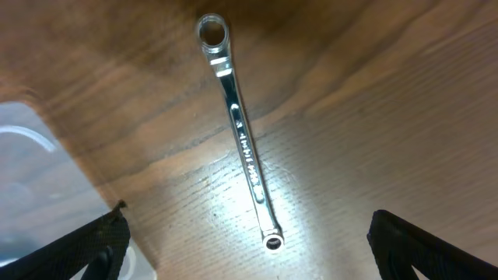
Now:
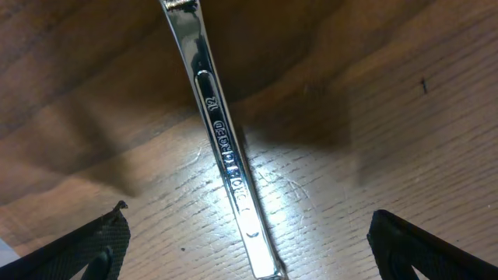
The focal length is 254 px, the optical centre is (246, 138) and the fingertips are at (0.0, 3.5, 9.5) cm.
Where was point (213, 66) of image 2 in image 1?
[239, 101]
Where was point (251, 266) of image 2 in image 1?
[259, 226]
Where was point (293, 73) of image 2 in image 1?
[286, 104]
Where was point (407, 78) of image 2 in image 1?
[351, 109]
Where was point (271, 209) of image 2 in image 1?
[271, 188]
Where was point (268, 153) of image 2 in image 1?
[270, 152]
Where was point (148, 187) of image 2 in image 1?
[196, 172]
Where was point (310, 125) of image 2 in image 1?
[296, 135]
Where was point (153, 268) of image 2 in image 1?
[194, 228]
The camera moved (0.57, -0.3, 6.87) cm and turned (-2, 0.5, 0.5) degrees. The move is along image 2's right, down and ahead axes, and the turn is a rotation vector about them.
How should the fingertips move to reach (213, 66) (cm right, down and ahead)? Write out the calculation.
Match in image 1: (239, 101)
Lens distortion: small
Without the rotation = (239, 101) rotated by (2, -0.5, -0.5) degrees = (236, 92)
Parallax in y = 92 - 66 = 26 px
Pixels from centre = 92 - 138 = -46 px
Depth = (focal length × move down - pixels from centre × move ahead) / parallax = (254 × (-0.3) - (-46) × 6.87) / 26 = (-76.2 - (-316.02)) / 26 = 239.82 / 26 = 9.2 cm
Right of the camera = (x - centre x) × depth / focal length = (213 - 246) × 9.2 / 254 = -1.2 cm
Down from the camera = (y - centre y) × depth / focal length = (66 - 138) × 9.2 / 254 = -2.6 cm
Offset = (right, down, depth) - fingertips = (-1.2, -2.6, 9.2) - (0.0, 3.5, 9.5) = (-1.2, -6.1, -0.3) cm
Between the fingers? no
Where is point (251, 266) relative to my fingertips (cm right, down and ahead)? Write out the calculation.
Match in image 1: (259, 226)
Lens distortion: small
Without the rotation = (259, 226) rotated by (2, -0.5, -0.5) degrees = (257, 216)
Parallax in y = 216 - 266 = -50 px
Pixels from centre = 216 - 138 = 78 px
Depth = (focal length × move down - pixels from centre × move ahead) / parallax = (254 × (-0.3) - 78 × 6.87) / (-50) = (-76.2 - 535.86) / (-50) = -612.06 / (-50) = 12.2 cm
Right of the camera = (x - centre x) × depth / focal length = (251 - 246) × 12.2 / 254 = 0.2 cm
Down from the camera = (y - centre y) × depth / focal length = (266 - 138) × 12.2 / 254 = 6.1 cm
Offset = (right, down, depth) - fingertips = (0.2, 6.1, 12.2) - (0.0, 3.5, 9.5) = (0.2, 2.6, 2.7) cm
Between the fingers? no
